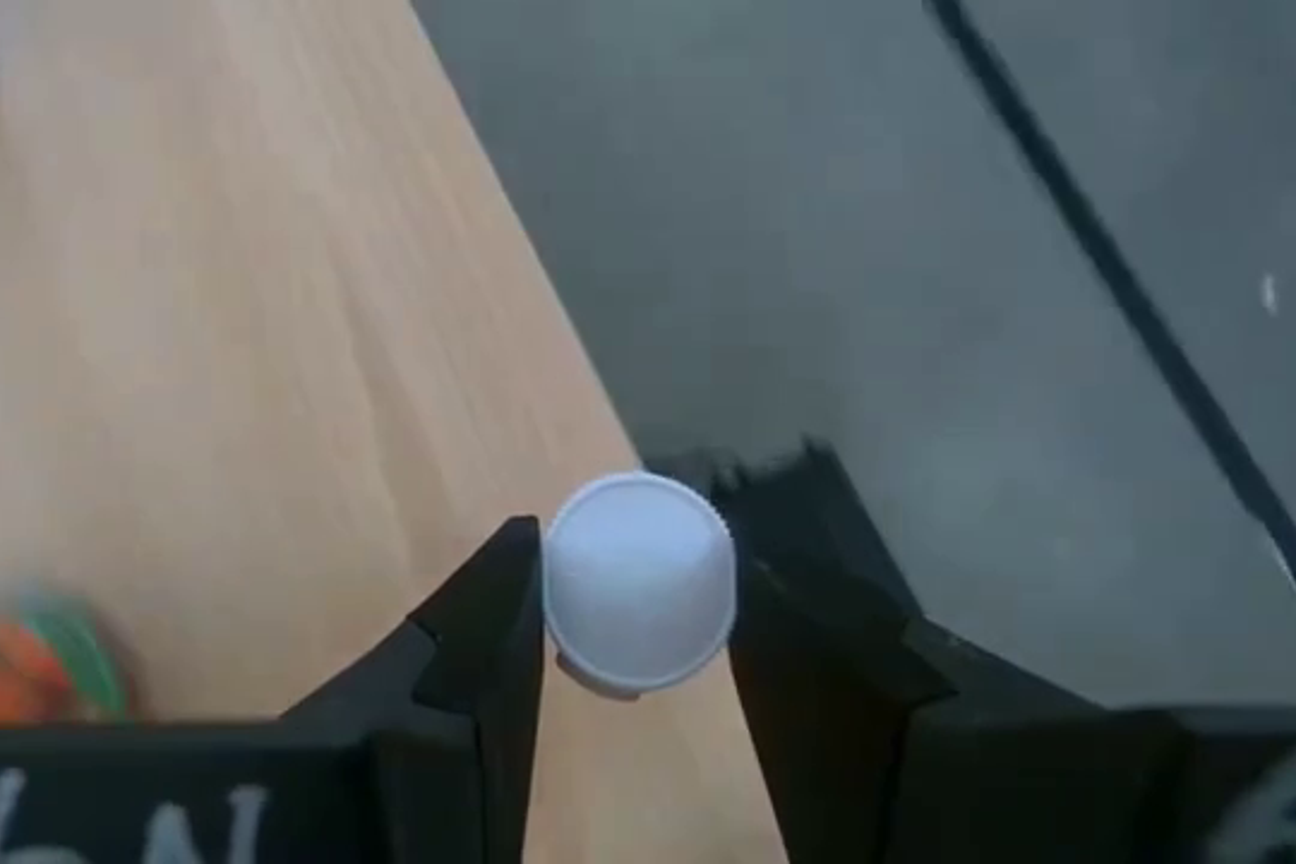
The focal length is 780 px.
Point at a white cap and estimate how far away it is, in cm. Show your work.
Position in the image: (639, 572)
Opposite edges: (639, 474), (639, 692)
Size in the image = 692 - 474 = 218 px
True size ~ 2.7 cm
Distance = focal length * true size / size in the image = 780 * 2.7 / 218 = 9.7 cm
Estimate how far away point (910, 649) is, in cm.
6.9
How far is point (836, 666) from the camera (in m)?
0.068
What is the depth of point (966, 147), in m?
1.239
